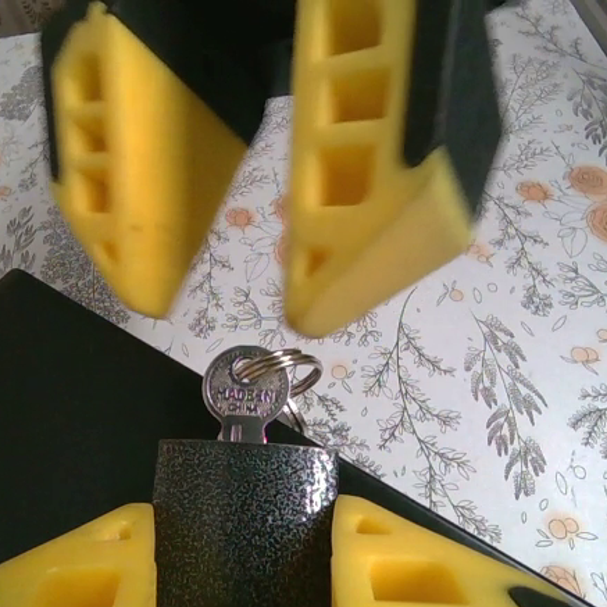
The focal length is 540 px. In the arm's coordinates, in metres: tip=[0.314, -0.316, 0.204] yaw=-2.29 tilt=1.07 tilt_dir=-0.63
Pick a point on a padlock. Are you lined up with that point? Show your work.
Padlock: pixel (243, 502)
Where the gripper would land, going straight down: (241, 532)
Gap right in the image ≈ 0.002 m
Gap up in the image ≈ 0.002 m
Image right, in the arm's axes = (cos(yaw), sin(yaw)) = (cos(-2.29), sin(-2.29)) = (-0.659, -0.752)
Image up, in the arm's axes = (-sin(yaw), cos(yaw)) = (0.752, -0.659)
Move = gap right × image right + gap up × image up = 0.002 × (-0.659, -0.752) + 0.002 × (0.752, -0.659) = (0.000, -0.003) m
New position = tip + move = (0.314, -0.316) + (0.000, -0.003) = (0.314, -0.319) m
Distance to move = √(0.000² + (-0.003)²) = 0.003 m
Lined up (within 0.02 m)? 0.003 < 0.02, so yes
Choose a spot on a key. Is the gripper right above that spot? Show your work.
Key: pixel (247, 391)
Where the gripper would land, going straight down: (241, 532)
Gap right in the image ≈ 0.002 m
Gap up in the image ≈ 0.025 m
Image right, in the arm's axes = (cos(yaw), sin(yaw)) = (cos(-2.29), sin(-2.29)) = (-0.659, -0.752)
Image up, in the arm's axes = (-sin(yaw), cos(yaw)) = (0.752, -0.659)
Move = gap right × image right + gap up × image up = 0.002 × (-0.659, -0.752) + 0.025 × (0.752, -0.659) = (0.017, -0.018) m
New position = tip + move = (0.314, -0.316) + (0.017, -0.018) = (0.331, -0.334) m
Distance to move = √(0.017² + (-0.018)²) = 0.025 m
Lined up (within 0.02 m)? 0.025 ≥ 0.02, so no
